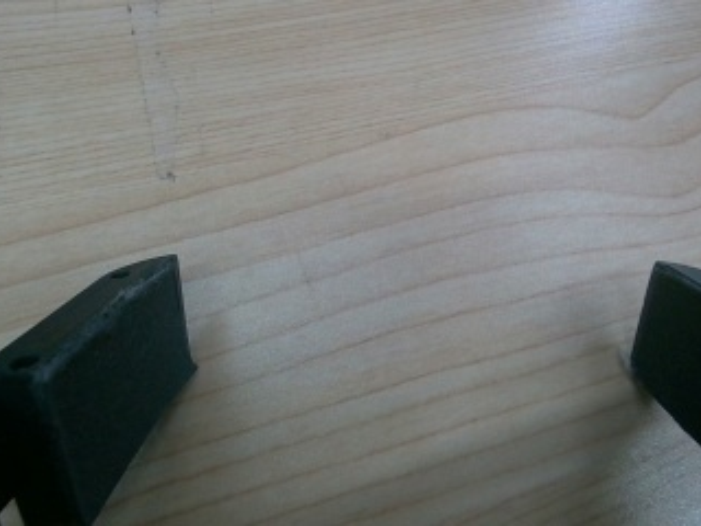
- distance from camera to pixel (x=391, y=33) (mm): 140
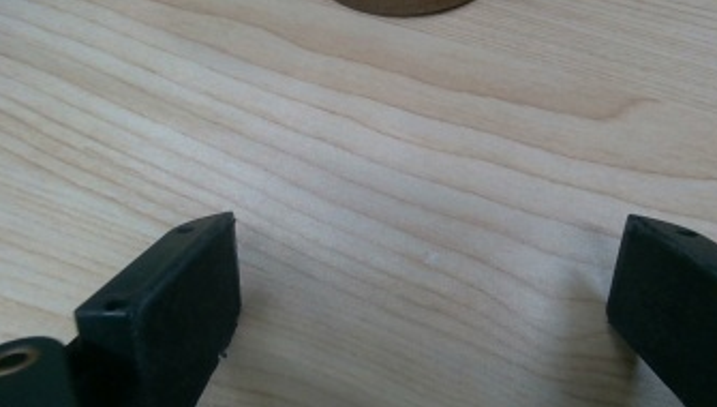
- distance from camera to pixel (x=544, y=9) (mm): 146
